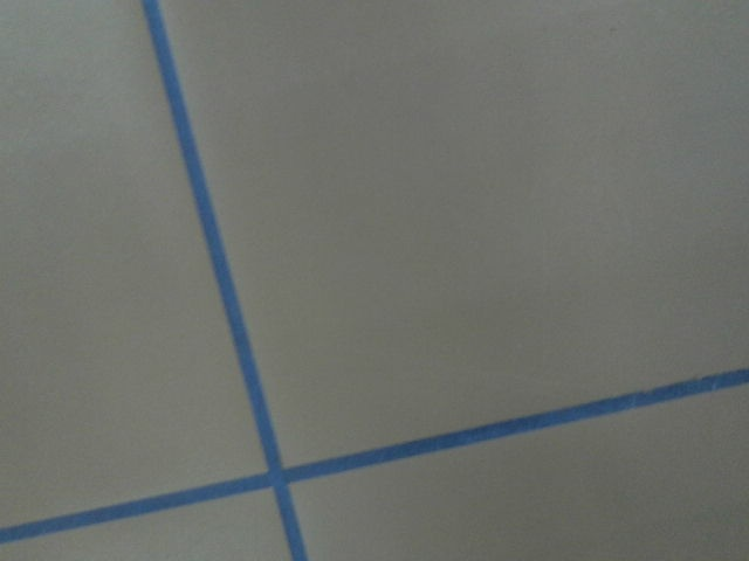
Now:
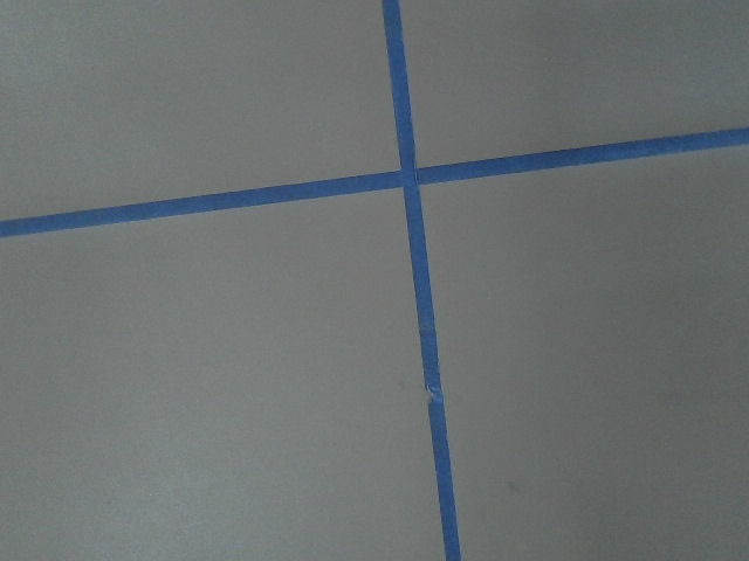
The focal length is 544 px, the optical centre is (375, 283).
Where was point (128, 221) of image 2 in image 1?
[13, 539]
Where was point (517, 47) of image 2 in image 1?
[363, 349]
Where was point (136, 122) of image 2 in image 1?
[13, 447]
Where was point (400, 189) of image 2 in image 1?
[270, 489]
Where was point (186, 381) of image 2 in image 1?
out of view
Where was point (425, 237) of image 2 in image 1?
[297, 531]
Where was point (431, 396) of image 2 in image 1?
out of view
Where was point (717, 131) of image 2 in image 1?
[561, 408]
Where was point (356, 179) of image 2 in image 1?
[225, 482]
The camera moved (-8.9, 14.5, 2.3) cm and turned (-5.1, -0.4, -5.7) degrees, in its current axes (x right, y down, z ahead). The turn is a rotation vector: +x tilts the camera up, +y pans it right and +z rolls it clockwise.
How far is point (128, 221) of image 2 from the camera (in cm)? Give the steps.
In image 1: (13, 539)
Lens distortion: small
Corrected for the turn = (13, 539) rotated by (5.1, 0.4, 5.7) degrees = (10, 446)
Parallax in y = 446 − 221 = 225 px
Pixels from centre = 446 − 283 = 163 px
Depth = (focal length × move down − pixels from centre × move ahead) / parallax = (544 × 14.5 − 163 × 2.3) / 225 = (7888 − 374.9) / 225 = 7513.1 / 225 = 33.4 cm
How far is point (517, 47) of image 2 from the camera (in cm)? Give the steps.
In image 1: (363, 349)
Lens distortion: small
Corrected for the turn = (363, 349) rotated by (5.1, 0.4, 5.7) degrees = (363, 299)
Parallax in y = 299 − 47 = 252 px
Pixels from centre = 299 − 283 = 16 px
Depth = (focal length × move down − pixels from centre × move ahead) / parallax = (544 × 14.5 − 16 × 2.3) / 252 = (7888 − 36.8) / 252 = 7851.2 / 252 = 31.2 cm
